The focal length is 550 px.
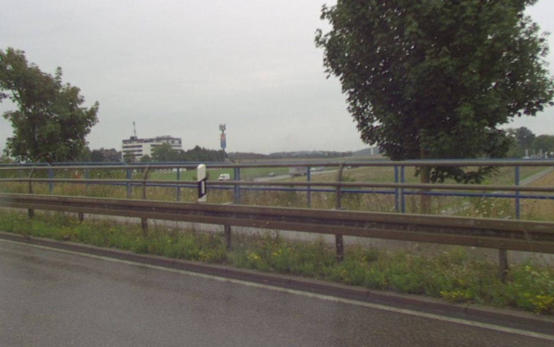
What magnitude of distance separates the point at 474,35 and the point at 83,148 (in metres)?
17.8

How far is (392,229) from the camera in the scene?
6.30 m

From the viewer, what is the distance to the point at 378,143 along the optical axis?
45.0ft

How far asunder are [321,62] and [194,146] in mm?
5707

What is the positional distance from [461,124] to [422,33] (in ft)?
7.31

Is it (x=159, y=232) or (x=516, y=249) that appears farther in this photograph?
(x=159, y=232)

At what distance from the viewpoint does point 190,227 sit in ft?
29.6

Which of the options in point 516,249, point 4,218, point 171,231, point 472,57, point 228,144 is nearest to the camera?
point 516,249

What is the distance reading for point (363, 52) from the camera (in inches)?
476

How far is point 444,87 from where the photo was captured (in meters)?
11.5

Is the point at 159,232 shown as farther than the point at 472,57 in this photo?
No

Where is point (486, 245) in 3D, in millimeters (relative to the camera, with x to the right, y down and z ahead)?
(2099, 698, 5714)

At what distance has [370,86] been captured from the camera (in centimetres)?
1264

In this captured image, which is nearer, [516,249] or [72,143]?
[516,249]

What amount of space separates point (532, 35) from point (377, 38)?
2976 mm

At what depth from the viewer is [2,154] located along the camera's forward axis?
27.5 metres

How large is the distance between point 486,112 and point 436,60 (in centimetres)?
153

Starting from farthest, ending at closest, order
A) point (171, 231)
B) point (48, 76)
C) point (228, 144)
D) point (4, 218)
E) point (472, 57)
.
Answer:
point (48, 76) → point (4, 218) → point (472, 57) → point (171, 231) → point (228, 144)

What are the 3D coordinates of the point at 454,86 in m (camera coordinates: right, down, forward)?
(3.70, -1.76, 11.70)

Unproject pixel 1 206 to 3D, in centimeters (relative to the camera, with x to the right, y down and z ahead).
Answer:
(-617, 72, 1205)

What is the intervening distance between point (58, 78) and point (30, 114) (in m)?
1.88

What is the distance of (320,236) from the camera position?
7.96m

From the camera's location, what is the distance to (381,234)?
6.44m
